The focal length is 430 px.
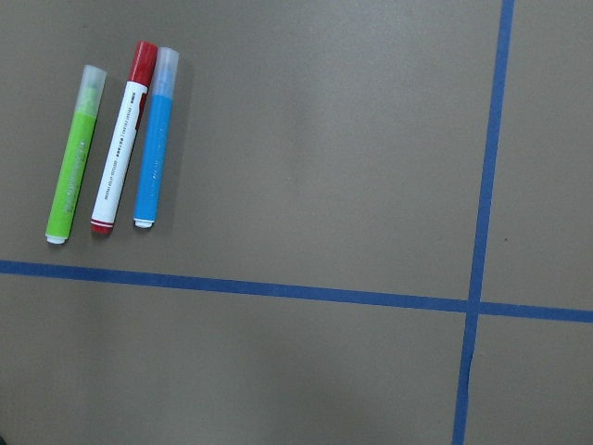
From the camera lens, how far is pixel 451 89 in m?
0.342

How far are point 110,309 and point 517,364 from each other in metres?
0.329

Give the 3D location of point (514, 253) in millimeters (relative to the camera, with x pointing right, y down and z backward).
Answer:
(178, 27, -348)

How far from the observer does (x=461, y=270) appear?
34.6cm

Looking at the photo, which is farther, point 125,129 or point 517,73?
point 517,73

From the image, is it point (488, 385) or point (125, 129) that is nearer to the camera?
point (125, 129)

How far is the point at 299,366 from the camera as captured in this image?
33.9 cm

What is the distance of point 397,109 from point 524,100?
0.345 ft

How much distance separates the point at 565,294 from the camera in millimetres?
351

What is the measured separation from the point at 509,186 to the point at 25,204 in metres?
0.380

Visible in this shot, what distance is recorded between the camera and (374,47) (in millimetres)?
338

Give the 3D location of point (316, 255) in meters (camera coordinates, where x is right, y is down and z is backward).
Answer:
(0.016, 0.027, -0.338)

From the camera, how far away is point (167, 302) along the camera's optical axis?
332 millimetres

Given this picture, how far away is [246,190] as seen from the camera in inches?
13.15

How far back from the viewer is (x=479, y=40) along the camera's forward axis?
1.125 feet

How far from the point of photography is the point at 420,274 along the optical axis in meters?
0.344

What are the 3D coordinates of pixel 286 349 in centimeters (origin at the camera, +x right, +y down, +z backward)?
(-0.8, 10.2, -33.8)

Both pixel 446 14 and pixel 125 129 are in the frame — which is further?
pixel 446 14

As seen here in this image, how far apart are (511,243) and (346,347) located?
15.9 cm

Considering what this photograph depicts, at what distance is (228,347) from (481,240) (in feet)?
0.721

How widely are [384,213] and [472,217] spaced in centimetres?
7.1
